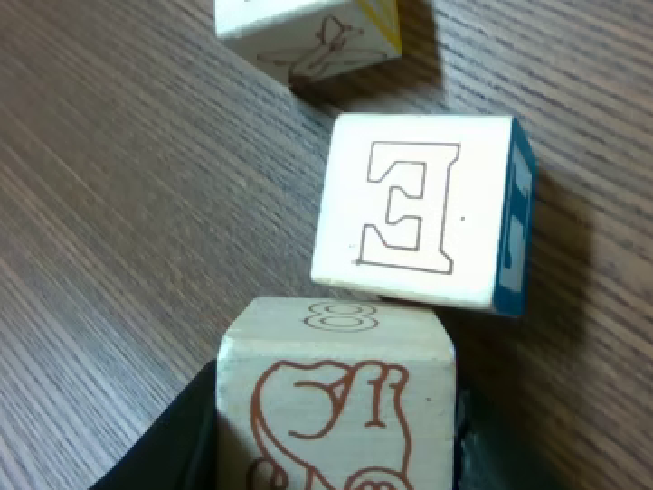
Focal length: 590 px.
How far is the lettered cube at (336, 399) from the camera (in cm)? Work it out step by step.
Actual span ≈ 3.1 cm
Edges: (217, 399), (454, 399)
Apparent span = 454 − 217 = 237 px
Depth = focal length × actual span ÷ apparent span = 590 × 3.1 ÷ 237 = 7.7 cm
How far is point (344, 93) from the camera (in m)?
0.138
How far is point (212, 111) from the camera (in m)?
0.154
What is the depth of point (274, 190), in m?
0.141
